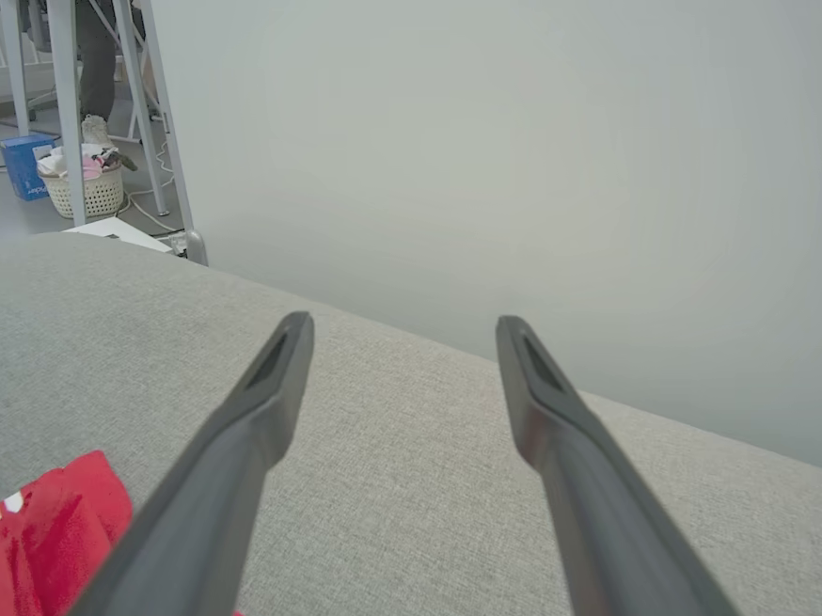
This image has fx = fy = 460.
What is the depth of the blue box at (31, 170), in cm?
163.2
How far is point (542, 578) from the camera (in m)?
0.247
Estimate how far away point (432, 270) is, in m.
0.628
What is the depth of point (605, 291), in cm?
51.8
